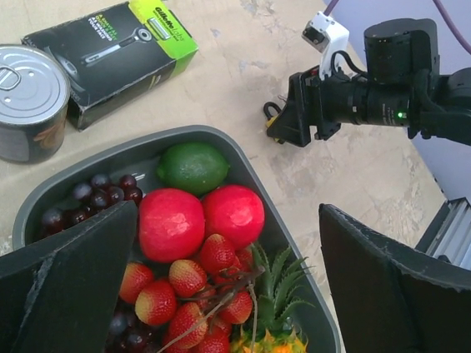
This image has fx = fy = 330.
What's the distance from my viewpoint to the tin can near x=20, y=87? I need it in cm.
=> Roughly 26.4 cm
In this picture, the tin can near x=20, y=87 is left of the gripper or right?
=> Left
